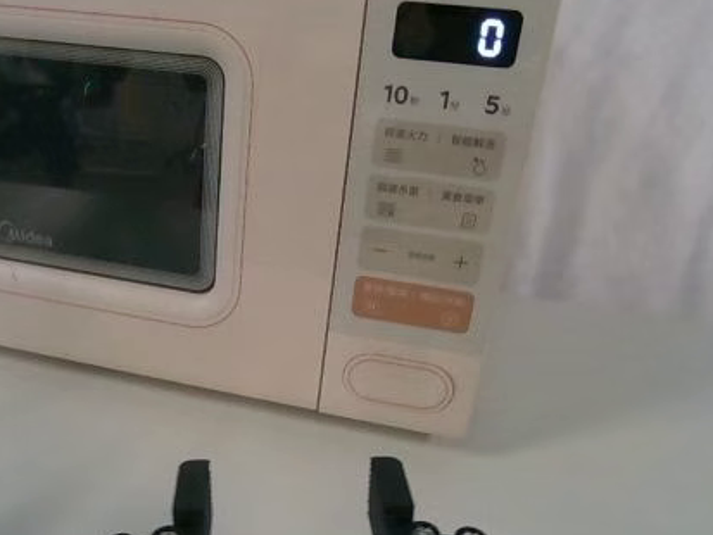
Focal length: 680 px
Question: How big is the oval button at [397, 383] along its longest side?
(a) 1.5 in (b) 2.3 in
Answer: (b) 2.3 in

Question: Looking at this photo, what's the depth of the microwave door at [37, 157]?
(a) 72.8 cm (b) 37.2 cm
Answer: (b) 37.2 cm

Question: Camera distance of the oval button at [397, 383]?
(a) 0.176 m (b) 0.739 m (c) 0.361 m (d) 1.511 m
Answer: (c) 0.361 m

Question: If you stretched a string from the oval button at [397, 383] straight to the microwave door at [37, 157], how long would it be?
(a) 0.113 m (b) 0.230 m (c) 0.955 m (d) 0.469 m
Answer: (b) 0.230 m

